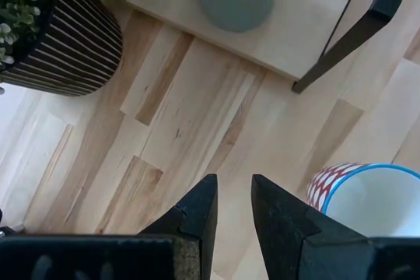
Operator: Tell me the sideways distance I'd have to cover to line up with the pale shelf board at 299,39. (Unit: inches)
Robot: right 2.8 inches
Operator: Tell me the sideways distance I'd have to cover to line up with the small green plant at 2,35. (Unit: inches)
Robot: left 6.0 inches
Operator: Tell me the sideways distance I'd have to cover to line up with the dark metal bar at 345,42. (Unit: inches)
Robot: right 2.5 inches
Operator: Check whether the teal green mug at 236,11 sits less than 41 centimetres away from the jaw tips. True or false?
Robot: true
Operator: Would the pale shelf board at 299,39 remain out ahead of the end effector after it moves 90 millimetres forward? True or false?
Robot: true
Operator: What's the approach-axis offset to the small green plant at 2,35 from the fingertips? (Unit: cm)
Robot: 8.5 centimetres
